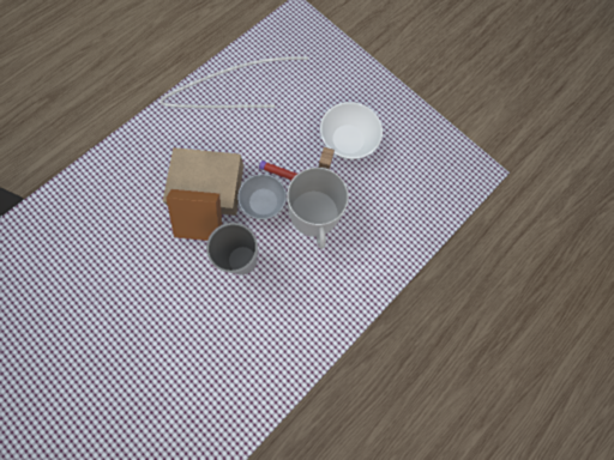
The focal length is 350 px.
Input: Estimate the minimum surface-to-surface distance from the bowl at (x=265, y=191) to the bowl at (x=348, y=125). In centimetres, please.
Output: 10.8 centimeters
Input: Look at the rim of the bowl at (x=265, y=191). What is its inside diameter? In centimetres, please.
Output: 8.0 centimeters
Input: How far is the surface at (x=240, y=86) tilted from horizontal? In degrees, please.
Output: 0 deg
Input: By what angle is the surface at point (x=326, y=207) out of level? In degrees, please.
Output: 0 deg
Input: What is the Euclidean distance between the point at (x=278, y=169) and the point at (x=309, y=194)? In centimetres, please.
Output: 7.4 centimeters
